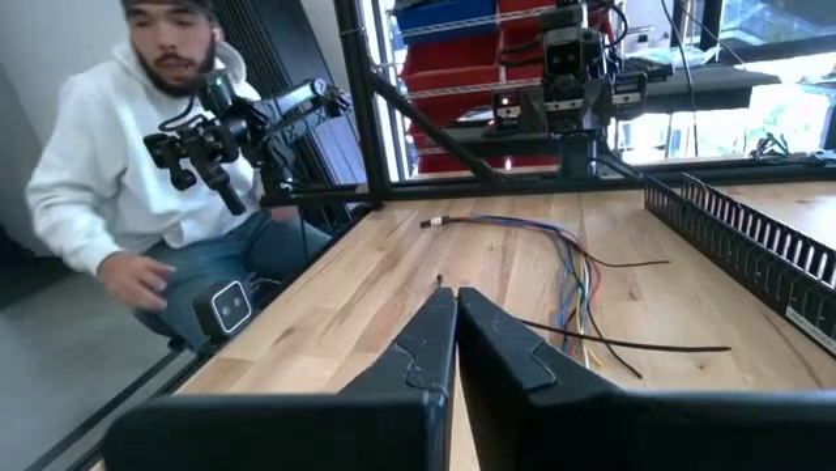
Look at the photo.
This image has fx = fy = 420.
Which way should the end effector shift to line up with the white label at (802, 322), left or right? Answer in a sentence. Answer: The answer is right.
How far away along the pointing direction is the white label at (802, 322) from the gripper fingertips? Tell me briefly. Answer: Close to 18.6 cm.
From the camera's perspective on the wrist, up or down to point at the white label at (802, 322)? Tell me briefly. Answer: Down, in the camera frame.
